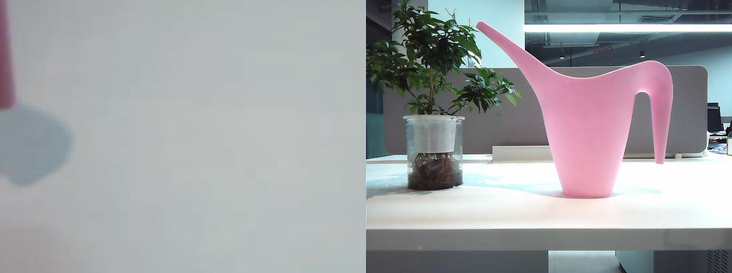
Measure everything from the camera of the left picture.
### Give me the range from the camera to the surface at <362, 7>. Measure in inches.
17 inches

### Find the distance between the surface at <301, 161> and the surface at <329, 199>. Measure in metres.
0.03 metres

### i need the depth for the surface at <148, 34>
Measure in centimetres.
41 centimetres

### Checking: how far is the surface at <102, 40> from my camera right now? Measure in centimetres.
41 centimetres

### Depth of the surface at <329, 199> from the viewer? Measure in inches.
11 inches

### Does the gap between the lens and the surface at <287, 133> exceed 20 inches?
no

